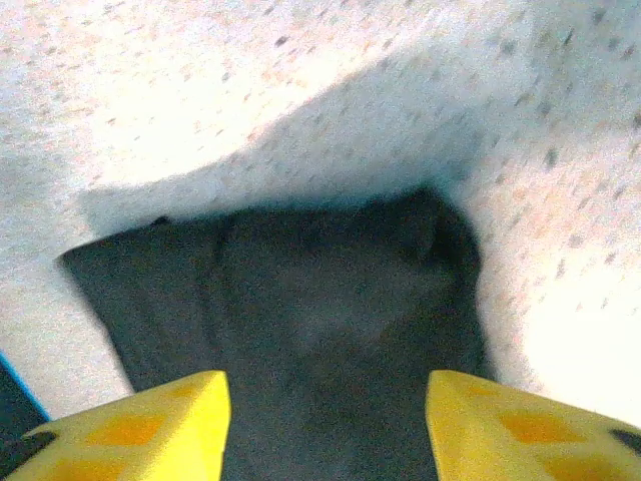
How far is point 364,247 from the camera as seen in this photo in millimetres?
141

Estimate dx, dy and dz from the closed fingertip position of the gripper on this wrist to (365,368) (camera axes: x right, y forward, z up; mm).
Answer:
(17, 73, -18)

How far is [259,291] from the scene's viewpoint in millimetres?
176

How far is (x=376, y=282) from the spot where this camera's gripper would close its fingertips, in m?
0.06

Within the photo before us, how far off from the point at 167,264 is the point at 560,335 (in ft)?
0.58

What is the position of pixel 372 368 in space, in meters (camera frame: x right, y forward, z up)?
(0.021, 0.164, -0.052)

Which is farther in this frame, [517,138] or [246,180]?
[246,180]

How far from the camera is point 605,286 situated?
11.7 centimetres

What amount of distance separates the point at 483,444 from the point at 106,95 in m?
0.21

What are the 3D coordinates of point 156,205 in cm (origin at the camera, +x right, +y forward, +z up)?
(-8.9, 21.0, 2.1)

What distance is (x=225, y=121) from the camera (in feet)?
0.53

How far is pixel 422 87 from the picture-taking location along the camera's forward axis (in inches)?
4.66

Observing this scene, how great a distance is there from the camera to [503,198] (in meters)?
0.12

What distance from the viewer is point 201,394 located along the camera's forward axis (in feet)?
0.25

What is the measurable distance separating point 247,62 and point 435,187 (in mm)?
82

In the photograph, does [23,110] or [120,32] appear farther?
[23,110]

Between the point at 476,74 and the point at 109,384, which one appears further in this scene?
the point at 109,384

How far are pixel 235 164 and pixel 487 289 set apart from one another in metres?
0.11

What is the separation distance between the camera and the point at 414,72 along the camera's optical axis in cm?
11.8

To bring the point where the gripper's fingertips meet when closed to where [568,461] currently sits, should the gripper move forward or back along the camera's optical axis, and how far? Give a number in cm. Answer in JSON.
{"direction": "back", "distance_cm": 3.6}

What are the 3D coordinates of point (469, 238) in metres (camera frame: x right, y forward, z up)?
(0.049, 0.130, 0.002)

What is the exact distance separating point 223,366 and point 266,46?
160 mm

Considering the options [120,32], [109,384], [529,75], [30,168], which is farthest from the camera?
[109,384]

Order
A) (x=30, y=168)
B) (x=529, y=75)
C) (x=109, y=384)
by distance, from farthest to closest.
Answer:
(x=109, y=384)
(x=30, y=168)
(x=529, y=75)

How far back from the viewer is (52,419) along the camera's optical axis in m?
0.57

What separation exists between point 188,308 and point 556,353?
0.548 ft

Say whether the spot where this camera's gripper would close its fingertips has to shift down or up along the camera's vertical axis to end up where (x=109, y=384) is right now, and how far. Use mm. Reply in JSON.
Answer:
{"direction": "down", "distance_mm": 99}
